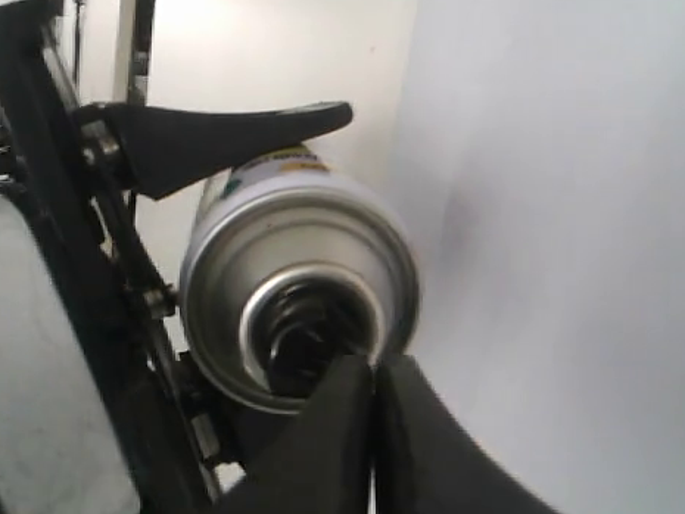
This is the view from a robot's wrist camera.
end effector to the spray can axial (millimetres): 54
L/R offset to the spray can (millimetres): left by 17
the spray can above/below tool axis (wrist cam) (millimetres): up by 20
